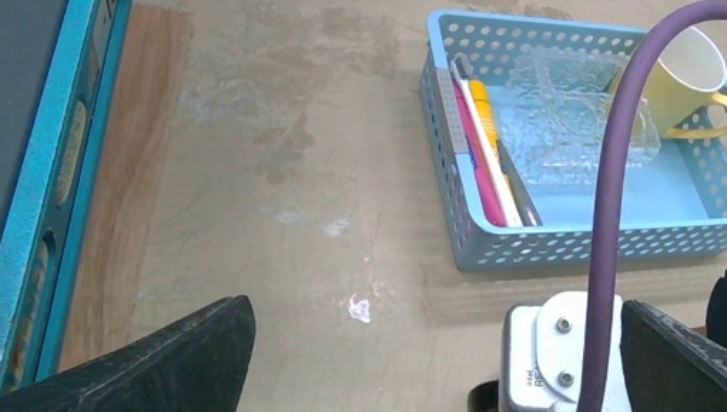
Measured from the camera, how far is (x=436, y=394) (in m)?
0.43

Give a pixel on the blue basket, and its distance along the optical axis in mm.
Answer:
[523, 248], 448 mm

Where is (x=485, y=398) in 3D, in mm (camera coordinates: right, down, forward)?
(68, 107, 335)

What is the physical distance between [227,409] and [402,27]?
0.53 m

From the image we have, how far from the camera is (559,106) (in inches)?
22.81

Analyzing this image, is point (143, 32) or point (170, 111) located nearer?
point (170, 111)

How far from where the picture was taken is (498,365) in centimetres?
44.9

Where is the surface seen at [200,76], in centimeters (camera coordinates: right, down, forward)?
(-13.2, -10.7, 53.7)

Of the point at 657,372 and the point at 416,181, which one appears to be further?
the point at 416,181

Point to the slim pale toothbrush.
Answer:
[461, 76]

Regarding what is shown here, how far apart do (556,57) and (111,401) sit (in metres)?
0.54

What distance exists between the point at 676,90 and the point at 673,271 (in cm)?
16.1

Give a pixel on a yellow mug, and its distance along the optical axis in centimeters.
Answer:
[687,93], 49.9 centimeters

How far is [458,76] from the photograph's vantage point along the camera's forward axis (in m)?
0.52

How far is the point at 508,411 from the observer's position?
0.21 m

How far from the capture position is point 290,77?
553mm

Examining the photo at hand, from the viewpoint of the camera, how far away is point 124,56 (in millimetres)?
520

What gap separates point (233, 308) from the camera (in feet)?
0.47

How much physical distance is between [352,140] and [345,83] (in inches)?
2.46

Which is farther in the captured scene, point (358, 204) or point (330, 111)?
point (330, 111)
